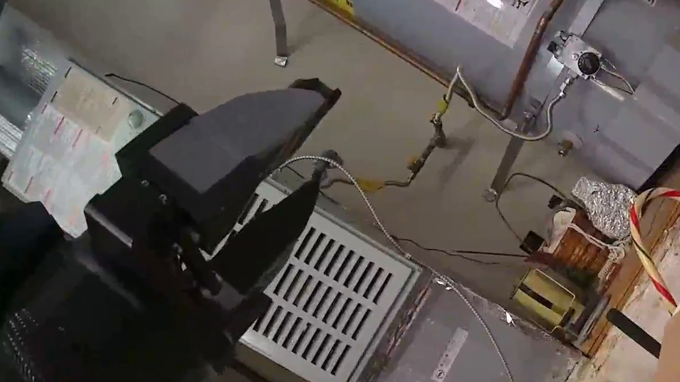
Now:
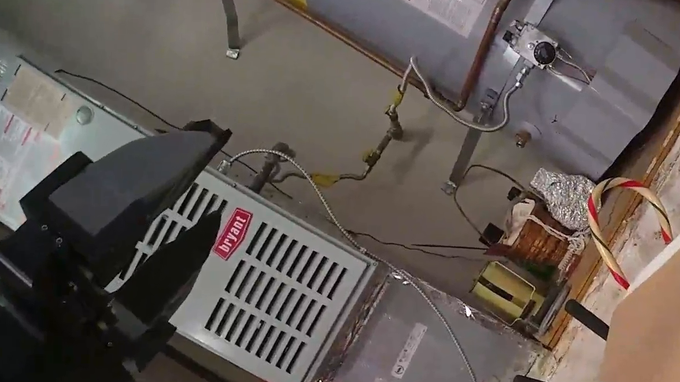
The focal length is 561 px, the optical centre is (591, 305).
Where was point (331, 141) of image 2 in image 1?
[377, 149]
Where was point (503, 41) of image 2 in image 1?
[547, 51]
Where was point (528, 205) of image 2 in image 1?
[569, 213]
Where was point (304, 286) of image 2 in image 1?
[350, 290]
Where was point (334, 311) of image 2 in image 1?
[379, 315]
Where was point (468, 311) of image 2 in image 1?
[509, 318]
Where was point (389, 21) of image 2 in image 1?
[435, 32]
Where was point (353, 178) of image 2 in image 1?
[397, 185]
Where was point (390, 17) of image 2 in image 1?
[436, 27]
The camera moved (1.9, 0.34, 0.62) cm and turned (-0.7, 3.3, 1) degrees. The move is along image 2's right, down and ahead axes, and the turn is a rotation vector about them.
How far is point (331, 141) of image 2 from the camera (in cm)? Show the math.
Same point in image 1: (377, 149)
Lens distortion: too large to triangulate
Depth by eye ≈ 186.7 cm
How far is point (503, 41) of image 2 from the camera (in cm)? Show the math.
Same point in image 1: (547, 51)
Lens distortion: small
With the camera's turn undone = (547, 51) rotated by (0.7, -3.3, -1) degrees = (509, 42)
Shift in x = 509 - 503 = 6 px, too small to triangulate
Depth by eye ≈ 143.7 cm
